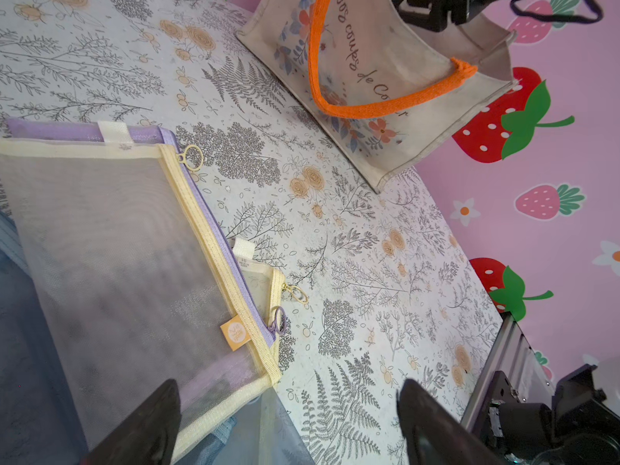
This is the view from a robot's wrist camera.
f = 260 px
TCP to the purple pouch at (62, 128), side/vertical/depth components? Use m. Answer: 0.187 to the left / 0.069 up / 0.165 forward
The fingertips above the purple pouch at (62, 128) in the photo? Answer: no
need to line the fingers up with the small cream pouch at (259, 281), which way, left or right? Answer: left
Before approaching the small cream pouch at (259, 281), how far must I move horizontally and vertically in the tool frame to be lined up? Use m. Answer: 0.034 to the left / 0.060 down
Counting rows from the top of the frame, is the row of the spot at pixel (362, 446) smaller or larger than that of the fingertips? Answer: larger
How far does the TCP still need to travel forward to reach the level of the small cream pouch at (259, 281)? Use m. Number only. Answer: 0.148
